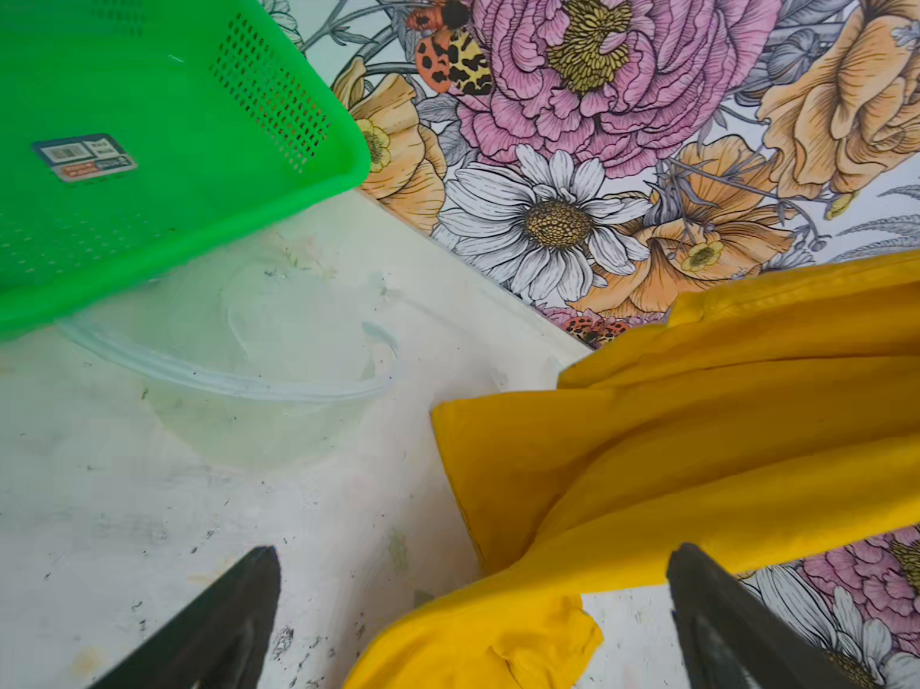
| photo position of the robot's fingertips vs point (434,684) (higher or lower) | higher |
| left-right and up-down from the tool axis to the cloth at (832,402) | right 223 mm, then down 53 mm |
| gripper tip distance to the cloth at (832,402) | 269 mm |
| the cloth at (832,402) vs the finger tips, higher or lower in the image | higher |
